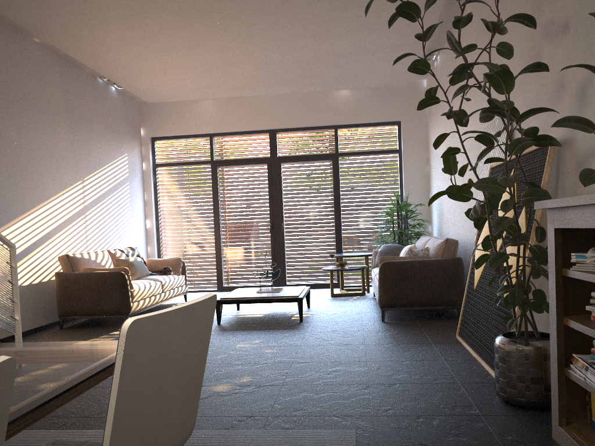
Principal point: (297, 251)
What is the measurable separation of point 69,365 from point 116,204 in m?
7.27

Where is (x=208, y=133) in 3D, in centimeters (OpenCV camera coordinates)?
(-163, -215, 941)

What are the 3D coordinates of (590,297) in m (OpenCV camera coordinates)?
(1.41, 0.22, 2.47)

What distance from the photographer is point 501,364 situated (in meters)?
3.03

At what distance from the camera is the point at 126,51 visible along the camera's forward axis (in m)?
6.47

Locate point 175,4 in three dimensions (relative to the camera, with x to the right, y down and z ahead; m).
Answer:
(-1.24, -2.51, 5.23)

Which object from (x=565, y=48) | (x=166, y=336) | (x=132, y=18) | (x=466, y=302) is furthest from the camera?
(x=132, y=18)

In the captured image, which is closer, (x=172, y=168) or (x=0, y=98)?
(x=0, y=98)

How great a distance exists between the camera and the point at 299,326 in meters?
5.78

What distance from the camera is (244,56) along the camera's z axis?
22.4ft

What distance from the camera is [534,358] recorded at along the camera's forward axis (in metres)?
2.89

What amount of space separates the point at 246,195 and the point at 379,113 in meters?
2.78

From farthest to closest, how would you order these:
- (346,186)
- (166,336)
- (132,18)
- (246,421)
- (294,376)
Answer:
(346,186)
(132,18)
(294,376)
(246,421)
(166,336)

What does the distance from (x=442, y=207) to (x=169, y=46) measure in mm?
4433

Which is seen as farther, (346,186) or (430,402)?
(346,186)

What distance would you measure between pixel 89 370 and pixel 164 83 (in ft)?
23.8

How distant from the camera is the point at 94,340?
18.1 feet

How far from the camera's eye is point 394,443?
2.56 meters

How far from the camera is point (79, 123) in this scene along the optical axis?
7.29 meters

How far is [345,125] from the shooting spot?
9138 millimetres

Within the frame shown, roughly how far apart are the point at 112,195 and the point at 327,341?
16.1ft

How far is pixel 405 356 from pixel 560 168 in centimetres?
185

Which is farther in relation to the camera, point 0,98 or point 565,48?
point 0,98
